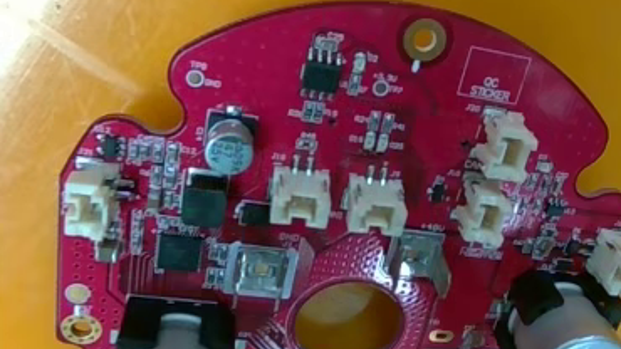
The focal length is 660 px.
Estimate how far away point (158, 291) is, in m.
0.103
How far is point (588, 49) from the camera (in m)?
0.112
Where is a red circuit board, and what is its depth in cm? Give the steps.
Location: (435, 126)
Edge pixels: (59, 238), (594, 238)
Span in pixels = 594 - 59 = 535 px
True span ≈ 8.5 cm
Distance from the camera = focal length · true span / span in pixels = 660 · 8.5 / 535 = 10.5 cm
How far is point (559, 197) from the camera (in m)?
0.107
